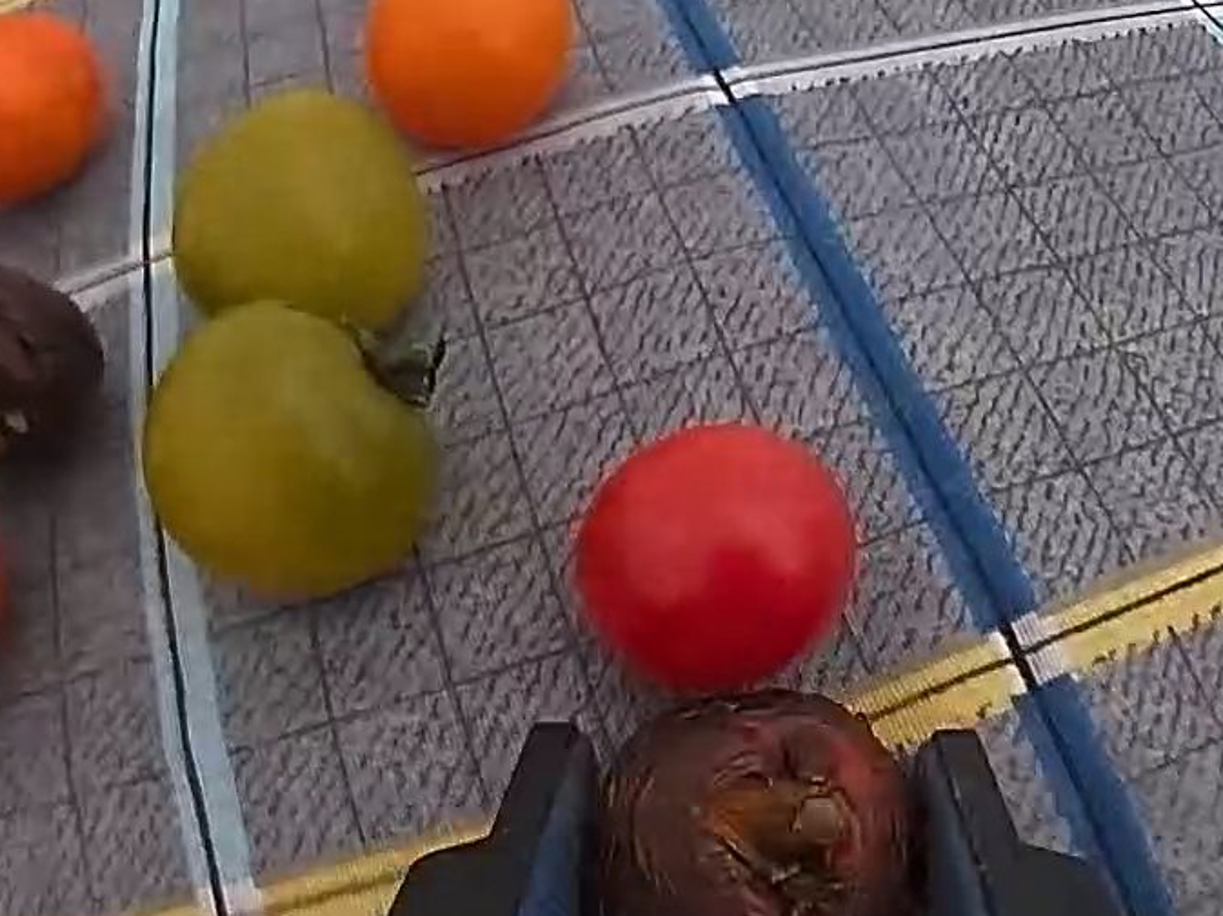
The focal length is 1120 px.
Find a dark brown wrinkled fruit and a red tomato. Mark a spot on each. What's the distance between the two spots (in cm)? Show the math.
Dark brown wrinkled fruit: at (751, 855), depth ≈ 10.3 cm
Red tomato: at (718, 555), depth ≈ 11.4 cm
Offset in the image plane ≈ 2.9 cm
Depth offset = 11.4 - 10.3 = 1.1 cm
Straight-line distance = √(offset in the image plane² + depth offset²) = √(2.9² + 1.1²) = 3.1 cm
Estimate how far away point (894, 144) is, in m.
0.180
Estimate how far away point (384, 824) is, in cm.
12.4
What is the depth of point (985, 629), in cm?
13.8
